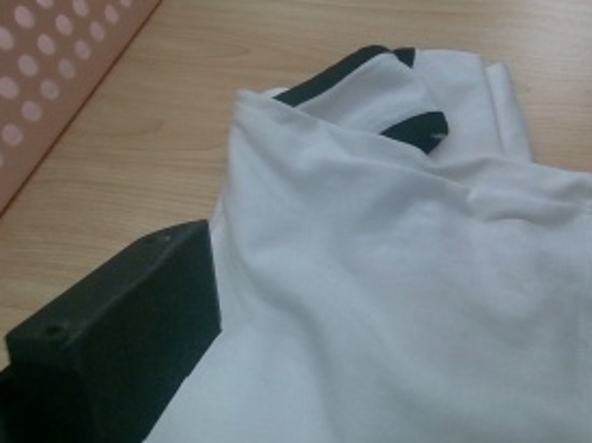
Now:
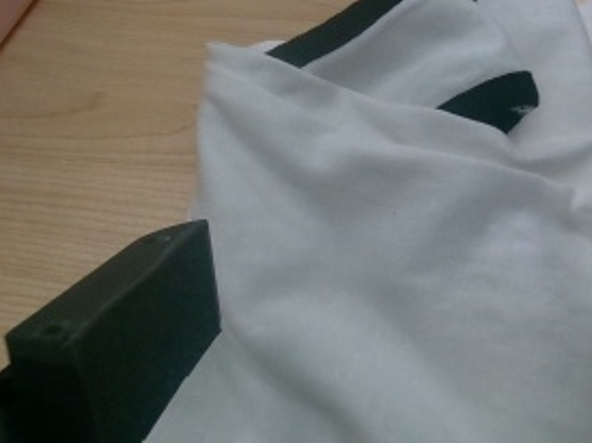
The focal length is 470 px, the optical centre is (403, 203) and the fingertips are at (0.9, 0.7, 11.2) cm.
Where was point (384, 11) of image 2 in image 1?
[348, 72]
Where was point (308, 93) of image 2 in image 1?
[298, 123]
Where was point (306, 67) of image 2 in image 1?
[298, 107]
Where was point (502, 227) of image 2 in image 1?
[416, 209]
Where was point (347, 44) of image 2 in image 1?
[324, 92]
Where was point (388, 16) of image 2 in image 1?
[351, 75]
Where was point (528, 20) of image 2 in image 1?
[448, 78]
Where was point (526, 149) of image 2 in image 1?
[439, 161]
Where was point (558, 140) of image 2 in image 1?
[463, 156]
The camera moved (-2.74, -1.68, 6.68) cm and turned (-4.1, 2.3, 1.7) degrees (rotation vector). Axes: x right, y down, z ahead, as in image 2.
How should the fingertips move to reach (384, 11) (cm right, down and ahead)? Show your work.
Match in image 1: (348, 72)
Lens distortion: small
Corrected for the turn = (348, 72) rotated by (4.1, -2.3, -1.7) degrees = (323, 36)
Disparity in x = 323 - 384 = -61 px
Pixels from centre = 323 - 403 = -80 px
Depth = (focal length · move right - pixels from centre · move ahead) / disparity = (470 · (-2.74) - (-80) · 6.68) / (-61) = (-1287.8 - (-534.4)) / (-61) = -753.4 / (-61) = 12.4 cm
Right of the camera = (x - centre x) · depth / focal length = (384 - 403) · 12.4 / 470 = -0.5 cm
Down from the camera = (y - centre y) · depth / focal length = (11 - 203) · 12.4 / 470 = -5.1 cm
Offset = (right, down, depth) - fingertips = (-0.5, -5.1, 12.4) - (0.9, 0.7, 11.2) = (-1.4, -5.8, 1.2) cm
Between the fingers? no
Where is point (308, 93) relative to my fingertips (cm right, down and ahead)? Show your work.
Match in image 1: (298, 123)
Lens distortion: small
Corrected for the turn = (298, 123) rotated by (4.1, -2.3, -1.7) degrees = (273, 90)
Disparity in x = 273 - 308 = -35 px
Pixels from centre = 273 - 403 = -130 px
Depth = (focal length · move right - pixels from centre · move ahead) / disparity = (470 · (-2.74) - (-130) · 6.68) / (-35) = (-1287.8 - (-868.4)) / (-35) = -419.4 / (-35) = 12.0 cm
Right of the camera = (x - centre x) · depth / focal length = (308 - 403) · 12.0 / 470 = -2.4 cm
Down from the camera = (y - centre y) · depth / focal length = (93 - 203) · 12.0 / 470 = -2.8 cm
Offset = (right, down, depth) - fingertips = (-2.4, -2.8, 12.0) - (0.9, 0.7, 11.2) = (-3.3, -3.5, 0.8) cm
Between the fingers? no
